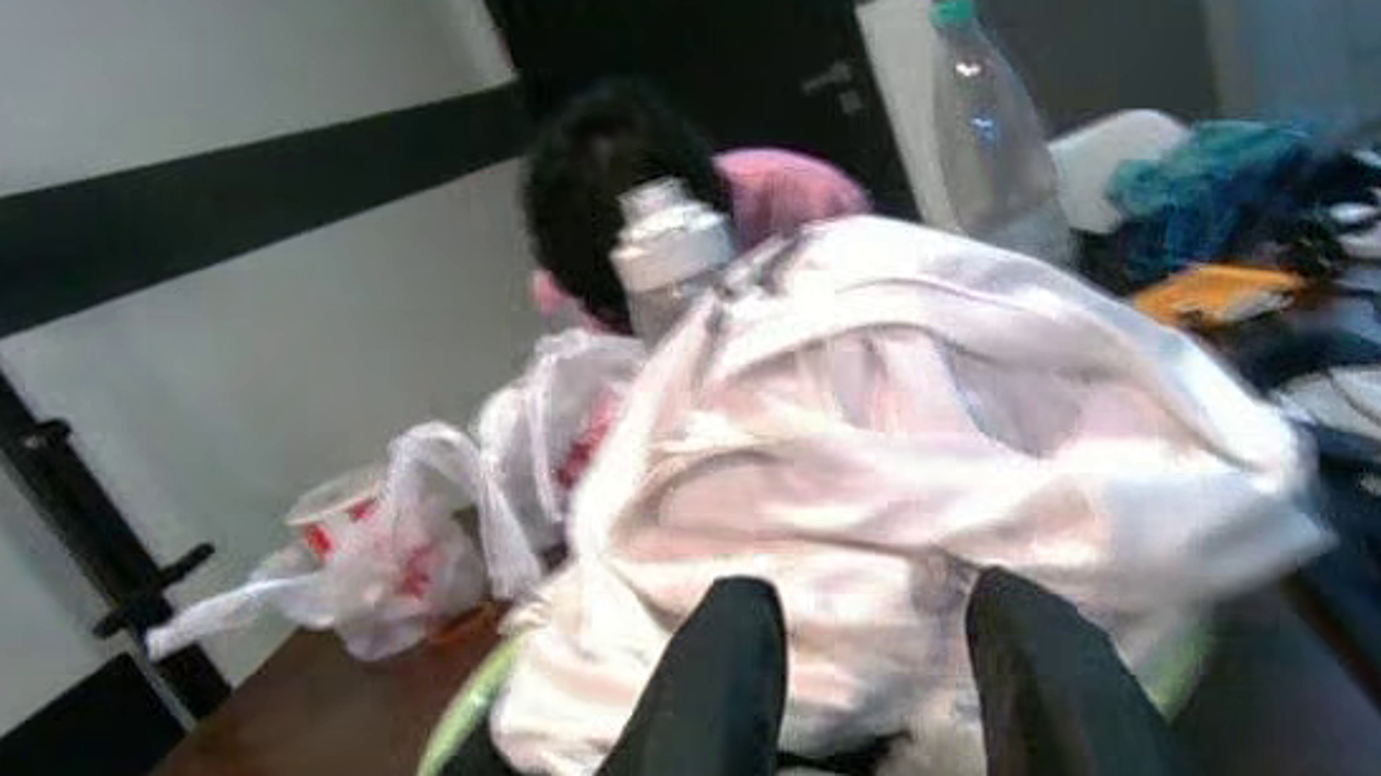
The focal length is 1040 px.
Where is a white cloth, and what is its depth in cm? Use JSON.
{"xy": [904, 410], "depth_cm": 32.4}
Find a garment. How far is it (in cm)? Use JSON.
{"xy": [780, 188], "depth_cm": 109.6}
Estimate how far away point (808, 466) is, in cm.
32.7
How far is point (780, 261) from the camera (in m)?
0.384
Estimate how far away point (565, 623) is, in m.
0.351
